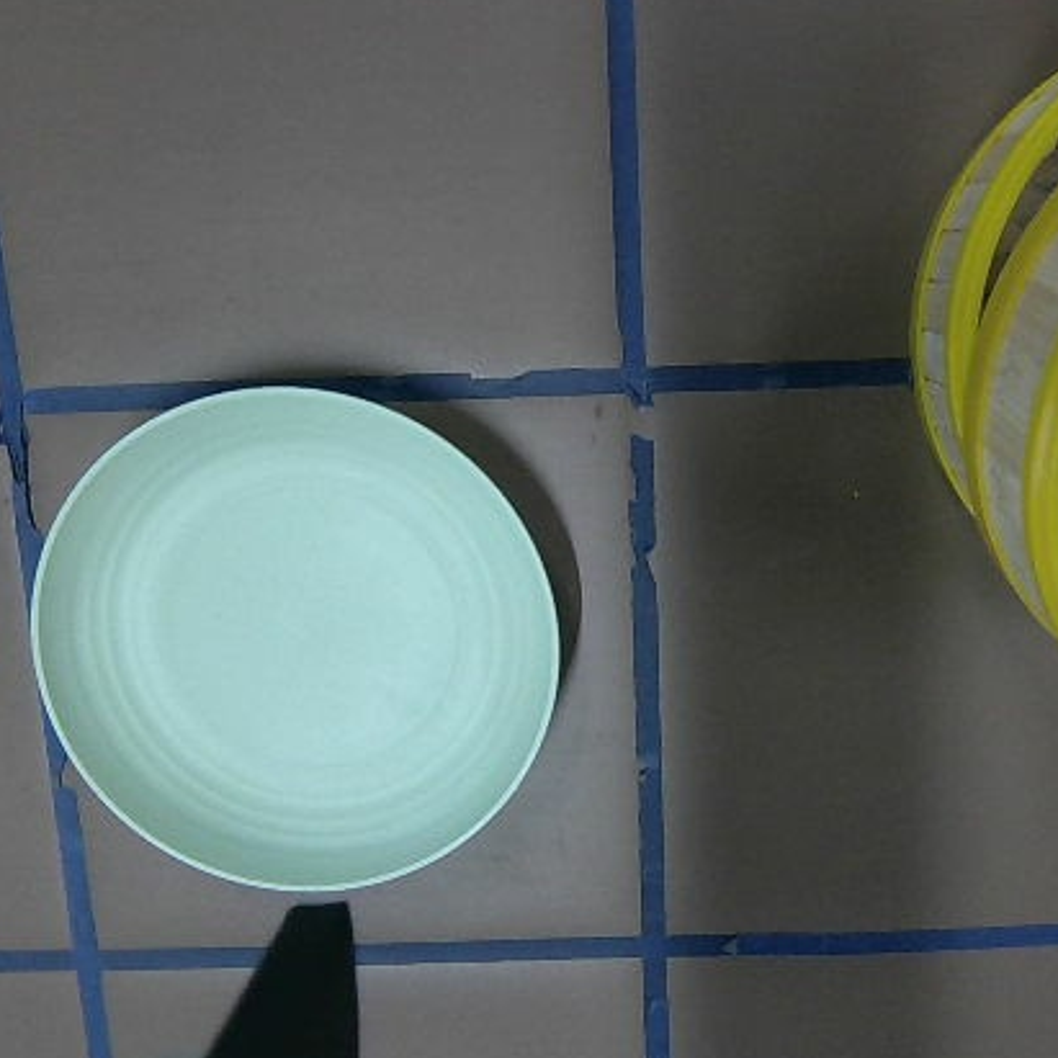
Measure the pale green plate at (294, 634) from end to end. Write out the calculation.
Actual size ≈ 19.8 cm
Opposite edges: (32, 639), (557, 639)
Apparent size = 557 - 32 = 525 px
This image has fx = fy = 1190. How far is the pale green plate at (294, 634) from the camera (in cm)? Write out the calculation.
Distance from the camera = focal length × actual size / apparent size = 1190 × 19.8 / 525 = 44.9 cm
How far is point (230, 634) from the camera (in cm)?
47.4
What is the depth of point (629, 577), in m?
0.473
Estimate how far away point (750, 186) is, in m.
0.443
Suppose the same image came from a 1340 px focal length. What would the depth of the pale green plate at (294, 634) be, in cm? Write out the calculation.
Distance from the camera = focal length × actual size / apparent size = 1340 × 19.8 / 525 = 50.5 cm
